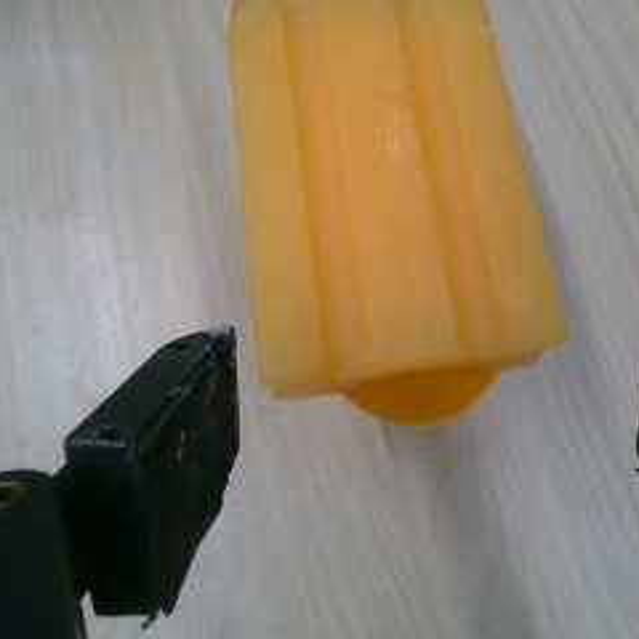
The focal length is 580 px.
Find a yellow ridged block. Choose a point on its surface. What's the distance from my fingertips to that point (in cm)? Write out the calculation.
Where the fingertips would meet: at (428, 352), depth ≈ 11.2 cm
Yellow ridged block: at (406, 296), depth ≈ 13.4 cm
Ahead = object depth - fingertip depth = 13.4 - 11.2 = 2.2 cm
Right of the fingertips ≈ -0.3 cm
Down from the fingertips ≈ -1.2 cm
Total distance = √(ahead² + right² + down²) = √(2.2² + (-0.3)² + (-1.2)²) = 2.5 cm
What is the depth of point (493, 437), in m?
0.211
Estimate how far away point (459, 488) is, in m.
0.206
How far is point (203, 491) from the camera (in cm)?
8.2
